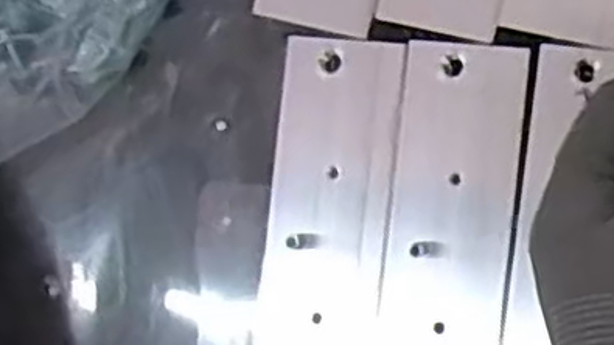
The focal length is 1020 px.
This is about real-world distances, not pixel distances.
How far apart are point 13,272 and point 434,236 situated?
0.565 ft

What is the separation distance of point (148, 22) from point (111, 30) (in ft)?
0.046

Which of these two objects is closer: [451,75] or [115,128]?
[451,75]

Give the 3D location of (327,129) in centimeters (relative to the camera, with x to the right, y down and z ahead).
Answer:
(0.7, -1.5, 35.1)

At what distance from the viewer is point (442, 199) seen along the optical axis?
1.109ft

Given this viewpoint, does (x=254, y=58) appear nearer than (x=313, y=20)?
No

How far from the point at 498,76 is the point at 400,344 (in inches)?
3.75

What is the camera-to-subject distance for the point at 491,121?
337mm

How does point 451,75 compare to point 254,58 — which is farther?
point 254,58

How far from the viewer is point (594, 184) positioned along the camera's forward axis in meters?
0.268

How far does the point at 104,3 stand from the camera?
1.296 feet

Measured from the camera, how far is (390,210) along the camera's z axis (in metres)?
0.342

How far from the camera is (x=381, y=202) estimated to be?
34.3 cm

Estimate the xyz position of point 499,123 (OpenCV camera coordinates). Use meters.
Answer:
(0.064, -0.016, 0.336)

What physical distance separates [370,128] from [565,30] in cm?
7.3

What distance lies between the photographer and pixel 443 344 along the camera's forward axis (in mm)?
336

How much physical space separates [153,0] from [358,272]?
13.0 cm

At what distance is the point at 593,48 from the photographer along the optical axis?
1.072 feet

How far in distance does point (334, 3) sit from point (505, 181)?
8.4 cm

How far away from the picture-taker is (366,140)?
0.347 m

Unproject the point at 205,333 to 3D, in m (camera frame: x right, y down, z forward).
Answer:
(-0.037, 0.060, 0.392)
